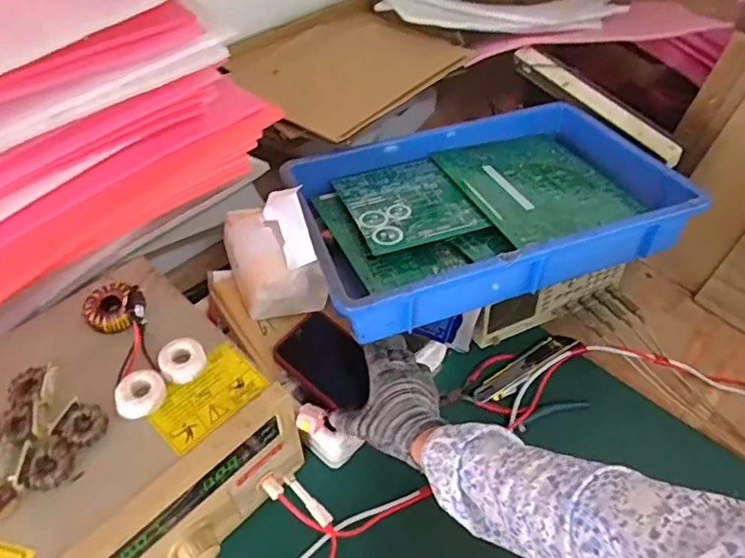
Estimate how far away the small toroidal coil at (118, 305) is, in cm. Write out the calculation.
Edges: (82, 307), (146, 307)
Physical size ~ 6.3 cm
Size in pixels = 146 - 82 = 64 px
Focal length ~ 550 px
Distance from the camera = focal length * physical size / size in pixels = 550 * 6.3 / 64 = 54.1 cm
